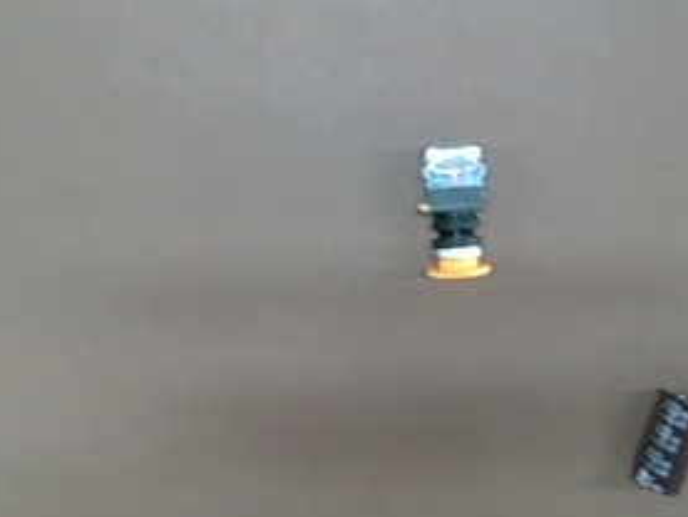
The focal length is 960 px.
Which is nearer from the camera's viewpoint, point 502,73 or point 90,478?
point 502,73

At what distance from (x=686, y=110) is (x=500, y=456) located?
24.6cm

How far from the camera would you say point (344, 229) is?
60.2 cm

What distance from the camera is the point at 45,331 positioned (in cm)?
61.7

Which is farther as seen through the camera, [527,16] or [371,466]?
[371,466]

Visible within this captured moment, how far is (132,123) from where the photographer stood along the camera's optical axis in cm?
59.5

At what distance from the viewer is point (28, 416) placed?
62.6 cm

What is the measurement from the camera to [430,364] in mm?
614

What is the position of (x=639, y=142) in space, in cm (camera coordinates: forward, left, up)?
(58.9, -18.1, 7.1)

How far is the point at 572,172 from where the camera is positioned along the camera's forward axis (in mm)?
593

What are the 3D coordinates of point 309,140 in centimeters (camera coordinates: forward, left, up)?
(59.4, 2.1, 7.3)

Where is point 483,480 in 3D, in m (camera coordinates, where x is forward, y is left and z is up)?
(0.625, -0.090, -0.145)

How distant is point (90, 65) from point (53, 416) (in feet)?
0.743

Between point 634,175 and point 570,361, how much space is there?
124mm

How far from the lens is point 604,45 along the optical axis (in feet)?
1.905

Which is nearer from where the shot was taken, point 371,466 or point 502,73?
point 502,73

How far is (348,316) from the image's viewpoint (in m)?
0.611

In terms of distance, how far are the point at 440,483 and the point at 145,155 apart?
0.283 meters

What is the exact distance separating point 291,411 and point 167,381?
8.2cm

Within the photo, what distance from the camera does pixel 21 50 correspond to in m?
0.591

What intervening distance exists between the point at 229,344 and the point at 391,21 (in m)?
0.225
